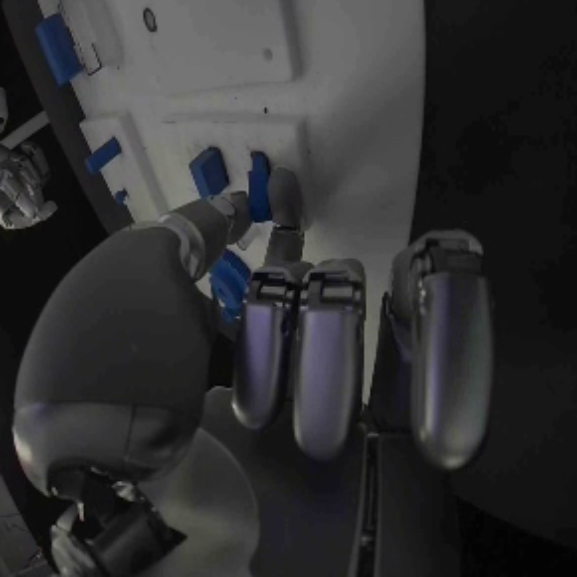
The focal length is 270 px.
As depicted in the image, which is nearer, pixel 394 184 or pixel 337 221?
pixel 394 184

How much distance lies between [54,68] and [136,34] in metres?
0.149

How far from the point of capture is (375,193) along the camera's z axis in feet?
0.395

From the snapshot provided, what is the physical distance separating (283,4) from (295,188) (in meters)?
0.066

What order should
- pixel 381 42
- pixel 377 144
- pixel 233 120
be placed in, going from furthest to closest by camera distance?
pixel 233 120 > pixel 377 144 > pixel 381 42

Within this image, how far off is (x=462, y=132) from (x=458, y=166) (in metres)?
0.012

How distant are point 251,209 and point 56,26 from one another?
0.859ft

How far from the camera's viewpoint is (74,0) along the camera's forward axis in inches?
4.16

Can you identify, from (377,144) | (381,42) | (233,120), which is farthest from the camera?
(233,120)

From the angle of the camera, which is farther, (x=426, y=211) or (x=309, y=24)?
(x=426, y=211)

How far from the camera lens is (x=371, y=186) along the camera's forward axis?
0.390 ft

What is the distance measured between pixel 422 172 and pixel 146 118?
206 millimetres

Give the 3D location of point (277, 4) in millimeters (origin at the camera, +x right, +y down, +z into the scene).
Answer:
(0, -83, 78)

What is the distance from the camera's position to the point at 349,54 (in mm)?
86

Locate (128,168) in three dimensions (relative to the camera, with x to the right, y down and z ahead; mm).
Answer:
(-165, -99, 236)

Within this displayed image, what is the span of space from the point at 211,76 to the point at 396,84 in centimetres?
8.9

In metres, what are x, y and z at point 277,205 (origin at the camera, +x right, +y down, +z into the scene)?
(-0.005, -0.032, 0.128)

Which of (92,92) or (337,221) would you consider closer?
(337,221)

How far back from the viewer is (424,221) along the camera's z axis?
0.119 meters

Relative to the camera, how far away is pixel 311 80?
0.330 feet

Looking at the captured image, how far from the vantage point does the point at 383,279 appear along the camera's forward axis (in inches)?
5.88

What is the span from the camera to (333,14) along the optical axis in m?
0.079

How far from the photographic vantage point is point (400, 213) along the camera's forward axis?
118 mm
